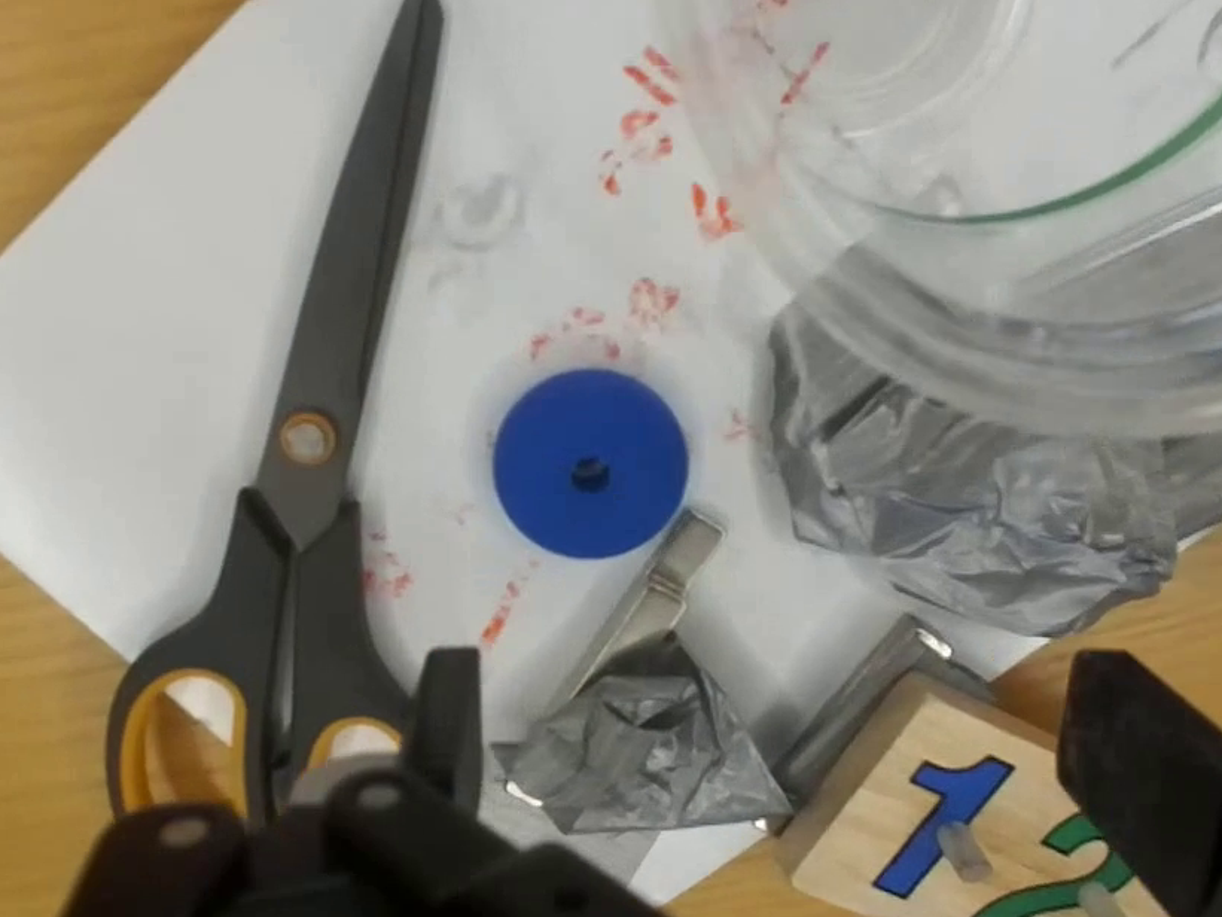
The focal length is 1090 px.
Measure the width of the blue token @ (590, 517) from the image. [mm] I'd put it at 37 mm.
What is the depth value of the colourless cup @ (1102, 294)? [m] 0.202 m.
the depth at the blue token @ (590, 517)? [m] Maybe 0.211 m.
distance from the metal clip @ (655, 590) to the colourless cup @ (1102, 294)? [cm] Around 10.0 cm, point to point.
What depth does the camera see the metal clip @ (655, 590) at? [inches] Depth: 8.7 in.
